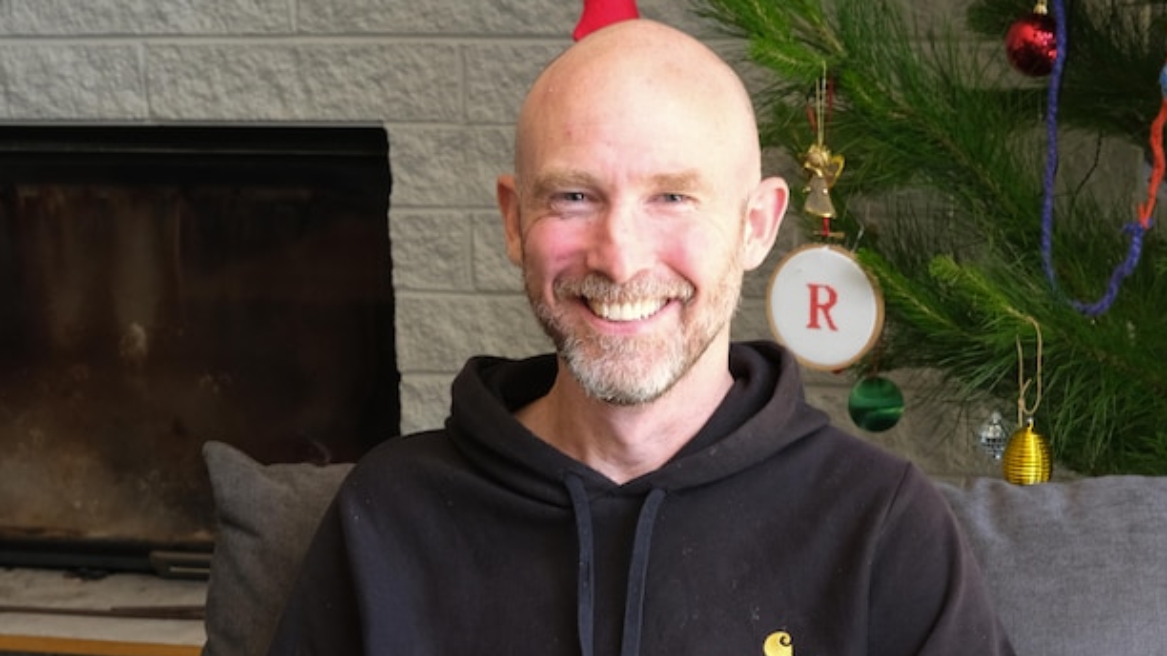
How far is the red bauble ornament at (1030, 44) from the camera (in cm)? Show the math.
Edges: (1036, 0), (1036, 79)
True span ~ 7.1 cm
Apparent span = 79 - 0 = 79 px
Focal length ~ 1790 px
Depth = focal length * true span / apparent span = 1790 * 7.1 / 79 = 160.9 cm
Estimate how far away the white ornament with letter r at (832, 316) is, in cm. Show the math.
Edges: (826, 243), (826, 372)
True span ~ 12.0 cm
Apparent span = 372 - 243 = 129 px
Depth = focal length * true span / apparent span = 1790 * 12.0 / 129 = 166.5 cm
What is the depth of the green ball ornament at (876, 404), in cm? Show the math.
Edges: (847, 404), (905, 404)
True span ~ 6.0 cm
Apparent span = 905 - 847 = 58 px
Depth = focal length * true span / apparent span = 1790 * 6.0 / 58 = 185.2 cm
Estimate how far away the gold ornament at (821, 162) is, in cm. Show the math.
Edges: (824, 74), (805, 213)
True span ~ 12.9 cm
Apparent span = sqrt((824 - 805)**2 + (213 - 74)**2) = 140 px
Depth = focal length * true span / apparent span = 1790 * 12.9 / 140 = 164.9 cm
